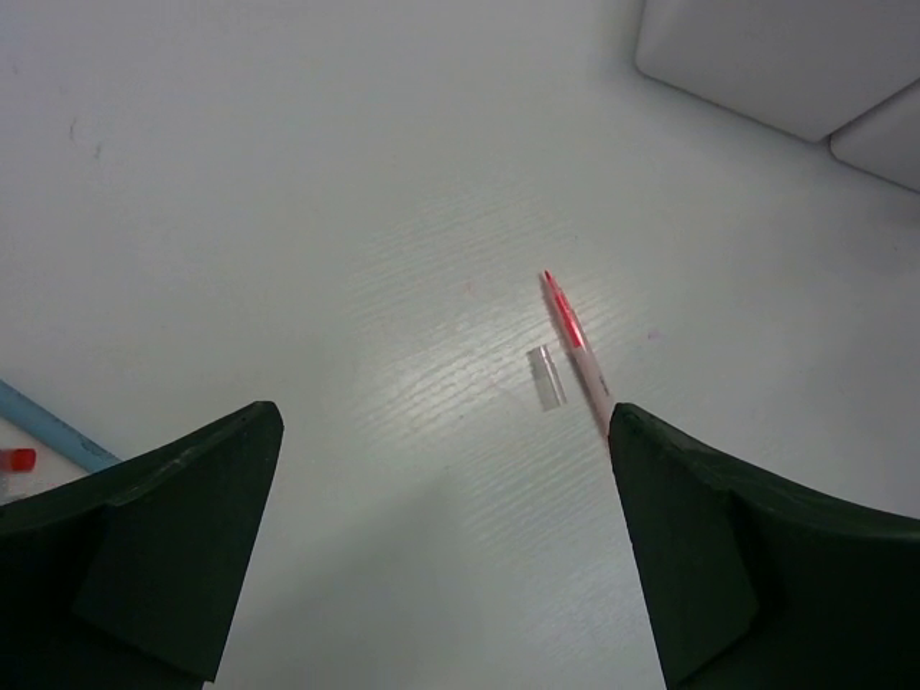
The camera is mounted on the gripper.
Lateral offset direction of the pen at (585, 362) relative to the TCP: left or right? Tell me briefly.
Right for the pen at (585, 362).
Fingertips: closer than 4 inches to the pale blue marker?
no
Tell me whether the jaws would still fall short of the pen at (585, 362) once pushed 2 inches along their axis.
yes
